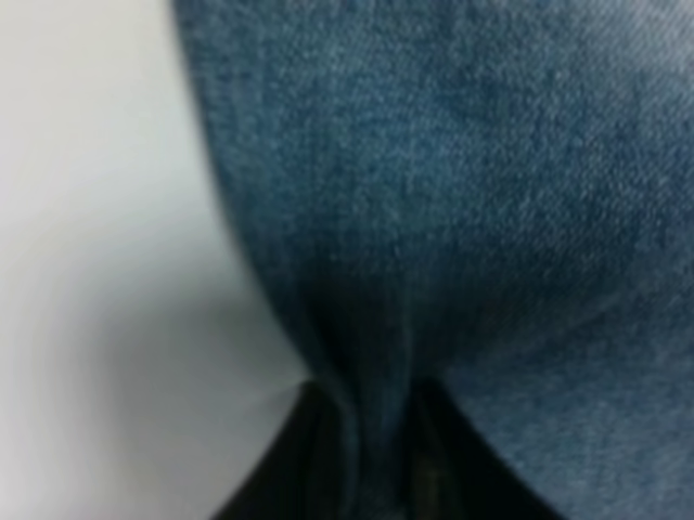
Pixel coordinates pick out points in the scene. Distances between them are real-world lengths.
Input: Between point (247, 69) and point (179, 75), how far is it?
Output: 0.9 centimetres
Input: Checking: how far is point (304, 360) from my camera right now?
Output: 11.3 centimetres
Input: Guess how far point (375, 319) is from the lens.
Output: 10.6 centimetres
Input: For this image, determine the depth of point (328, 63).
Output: 9.0 centimetres
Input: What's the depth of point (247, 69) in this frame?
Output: 9.1 centimetres
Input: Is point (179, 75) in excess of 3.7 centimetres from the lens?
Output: Yes
